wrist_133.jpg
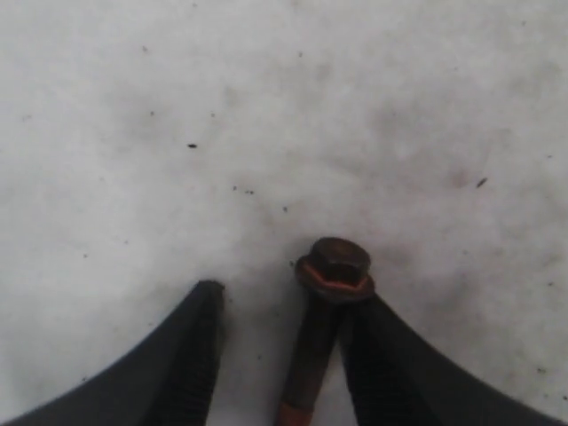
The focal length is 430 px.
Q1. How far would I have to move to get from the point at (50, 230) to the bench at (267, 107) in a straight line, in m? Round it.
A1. Approximately 0.07 m.

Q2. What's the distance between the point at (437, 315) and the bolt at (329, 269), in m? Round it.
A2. Approximately 0.05 m.

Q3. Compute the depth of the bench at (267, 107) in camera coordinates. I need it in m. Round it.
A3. Approximately 0.11 m.

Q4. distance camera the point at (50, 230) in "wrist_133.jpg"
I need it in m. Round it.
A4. Approximately 0.12 m.

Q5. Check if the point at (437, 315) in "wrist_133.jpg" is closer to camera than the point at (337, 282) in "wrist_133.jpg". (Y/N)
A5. N.

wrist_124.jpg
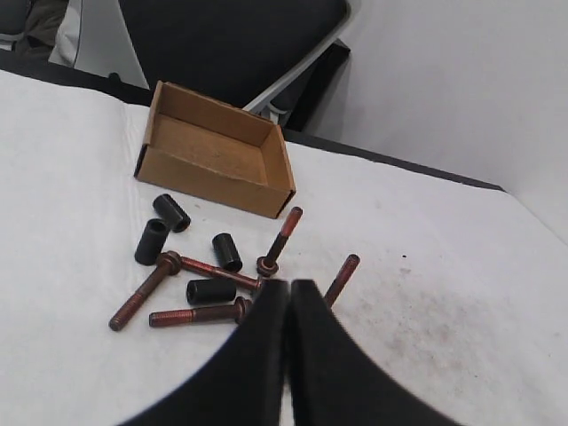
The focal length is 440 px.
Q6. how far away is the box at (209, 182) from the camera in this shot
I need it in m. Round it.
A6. Approximately 0.41 m.

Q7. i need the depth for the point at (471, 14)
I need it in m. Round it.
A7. Approximately 1.05 m.

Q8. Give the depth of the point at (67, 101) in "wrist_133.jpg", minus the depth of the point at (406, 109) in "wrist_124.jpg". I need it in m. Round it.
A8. -1.11 m.

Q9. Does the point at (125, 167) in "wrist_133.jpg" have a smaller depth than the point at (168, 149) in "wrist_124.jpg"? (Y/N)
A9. Y.

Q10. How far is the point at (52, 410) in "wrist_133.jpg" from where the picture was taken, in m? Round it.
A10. Approximately 0.06 m.

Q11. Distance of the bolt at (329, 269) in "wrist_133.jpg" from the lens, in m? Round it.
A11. Approximately 0.11 m.

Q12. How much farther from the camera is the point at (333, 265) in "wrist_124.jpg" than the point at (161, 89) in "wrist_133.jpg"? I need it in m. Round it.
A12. 0.33 m.

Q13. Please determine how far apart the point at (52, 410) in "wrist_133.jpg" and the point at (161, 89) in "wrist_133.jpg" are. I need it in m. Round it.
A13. Approximately 0.08 m.

